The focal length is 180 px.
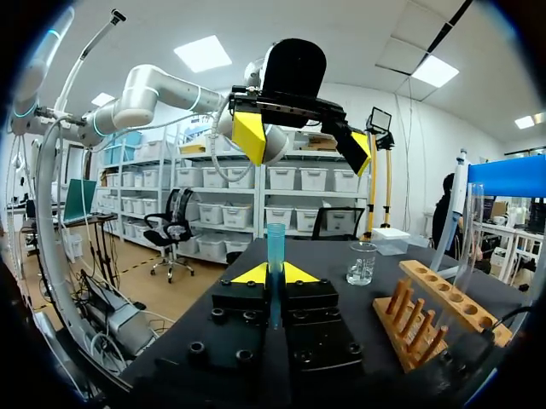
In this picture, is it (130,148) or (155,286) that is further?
(130,148)

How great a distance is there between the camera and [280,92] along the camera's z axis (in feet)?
0.560

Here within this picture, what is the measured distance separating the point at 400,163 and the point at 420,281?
2611 millimetres

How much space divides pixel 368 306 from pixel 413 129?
299.7 centimetres

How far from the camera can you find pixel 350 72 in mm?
1858

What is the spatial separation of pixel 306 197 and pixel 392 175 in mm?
1295

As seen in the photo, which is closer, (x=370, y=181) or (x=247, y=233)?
(x=370, y=181)

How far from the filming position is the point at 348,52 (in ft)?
4.822

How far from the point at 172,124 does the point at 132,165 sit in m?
1.094

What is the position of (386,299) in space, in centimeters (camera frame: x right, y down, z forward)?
(18.6, 17.0, 23.0)

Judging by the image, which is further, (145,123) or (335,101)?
(335,101)

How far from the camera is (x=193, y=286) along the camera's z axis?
1.480 metres

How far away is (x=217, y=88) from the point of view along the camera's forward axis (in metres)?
2.452

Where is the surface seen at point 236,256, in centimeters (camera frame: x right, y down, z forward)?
(-42.0, 59.7, 180.6)

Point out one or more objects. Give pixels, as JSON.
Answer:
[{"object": "beaker", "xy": [363, 265]}]

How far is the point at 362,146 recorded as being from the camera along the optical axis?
137mm

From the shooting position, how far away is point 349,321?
0.683 feet

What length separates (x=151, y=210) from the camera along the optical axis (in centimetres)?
209.9
